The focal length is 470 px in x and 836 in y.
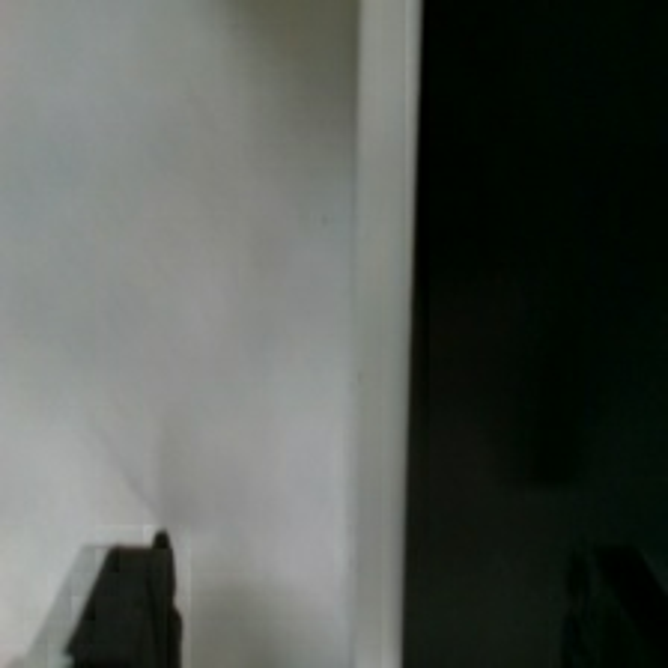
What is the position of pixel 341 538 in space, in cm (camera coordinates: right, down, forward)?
(0.1, 2.4, 9.7)

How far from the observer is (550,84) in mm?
83

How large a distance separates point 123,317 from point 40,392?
19 millimetres

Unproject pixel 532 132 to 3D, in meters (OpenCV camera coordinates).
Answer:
(0.035, -0.020, 0.085)

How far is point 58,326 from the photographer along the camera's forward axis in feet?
0.296

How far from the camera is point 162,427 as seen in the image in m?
0.093

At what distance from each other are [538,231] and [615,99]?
1.8cm

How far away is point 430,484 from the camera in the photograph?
8.7 cm

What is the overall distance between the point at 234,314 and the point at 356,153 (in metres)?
0.029

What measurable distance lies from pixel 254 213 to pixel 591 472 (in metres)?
0.073

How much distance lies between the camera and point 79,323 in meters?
0.090

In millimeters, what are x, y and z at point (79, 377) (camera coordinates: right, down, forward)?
(-50, 5, 92)

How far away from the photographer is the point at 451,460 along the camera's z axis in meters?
0.091

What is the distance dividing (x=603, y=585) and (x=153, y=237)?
8.3cm

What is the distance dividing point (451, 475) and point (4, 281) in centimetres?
8.8

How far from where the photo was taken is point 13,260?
89 mm

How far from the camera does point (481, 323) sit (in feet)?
0.296

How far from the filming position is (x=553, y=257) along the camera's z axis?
88 mm
